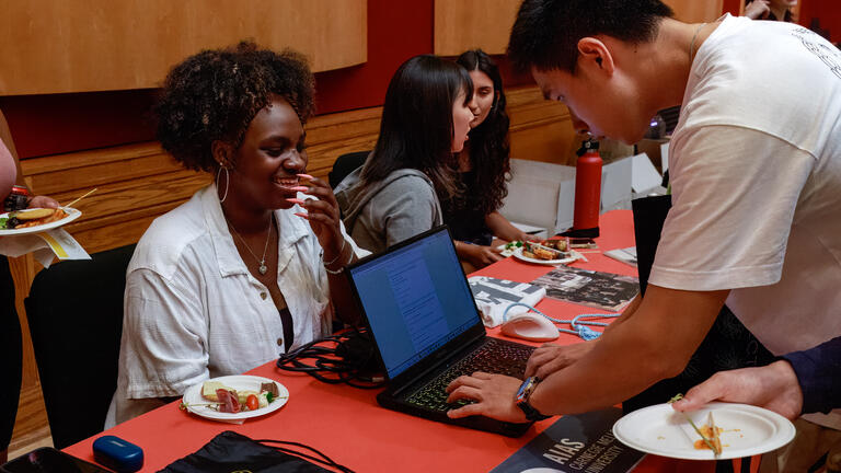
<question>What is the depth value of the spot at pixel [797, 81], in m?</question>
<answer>1.76 metres.</answer>
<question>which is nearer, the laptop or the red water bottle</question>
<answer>The laptop.</answer>
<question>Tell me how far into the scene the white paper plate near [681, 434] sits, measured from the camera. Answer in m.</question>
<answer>1.74 metres.</answer>
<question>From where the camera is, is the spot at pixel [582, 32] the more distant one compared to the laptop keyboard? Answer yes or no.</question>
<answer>No.</answer>
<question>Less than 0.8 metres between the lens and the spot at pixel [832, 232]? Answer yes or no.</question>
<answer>No.</answer>
